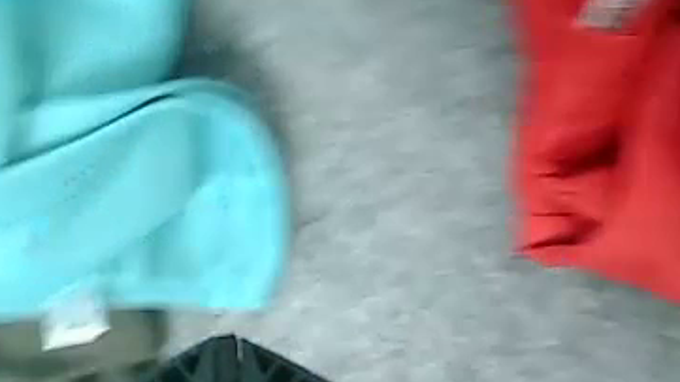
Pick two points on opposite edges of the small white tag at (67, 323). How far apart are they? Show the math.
Actual size ~ 1.7 cm
Opposite edges: (41, 328), (106, 317)
Size in the image = sqrt((106 - 41)**2 + (328 - 317)**2) = 66 px
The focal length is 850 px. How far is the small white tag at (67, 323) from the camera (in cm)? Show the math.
Depth = focal length * actual size / size in the image = 850 * 1.7 / 66 = 21.9 cm
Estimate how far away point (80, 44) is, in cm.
21.2
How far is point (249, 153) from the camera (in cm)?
23.4
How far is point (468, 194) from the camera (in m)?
0.247
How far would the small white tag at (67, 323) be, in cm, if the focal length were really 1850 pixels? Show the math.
Depth = focal length * actual size / size in the image = 1850 * 1.7 / 66 = 47.7 cm
